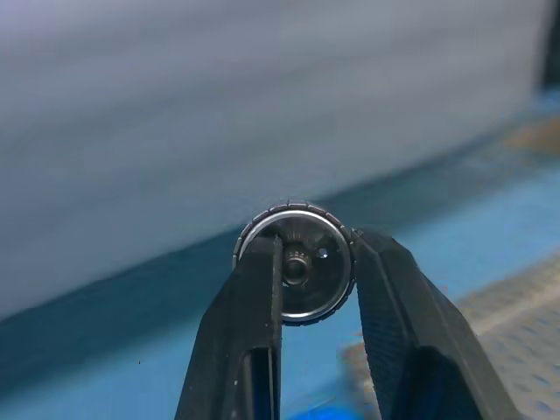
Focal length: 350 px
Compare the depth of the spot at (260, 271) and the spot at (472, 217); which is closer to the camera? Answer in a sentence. The closer one is the spot at (260, 271).
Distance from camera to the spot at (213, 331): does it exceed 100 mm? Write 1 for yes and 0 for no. 0
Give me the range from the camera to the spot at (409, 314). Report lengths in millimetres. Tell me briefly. Roughly 64 mm.
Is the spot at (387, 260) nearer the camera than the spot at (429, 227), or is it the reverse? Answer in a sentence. The nearer one is the spot at (387, 260).
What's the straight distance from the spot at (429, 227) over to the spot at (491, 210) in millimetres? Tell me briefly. Approximately 83 mm.
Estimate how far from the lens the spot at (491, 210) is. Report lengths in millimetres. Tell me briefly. Around 427 mm.
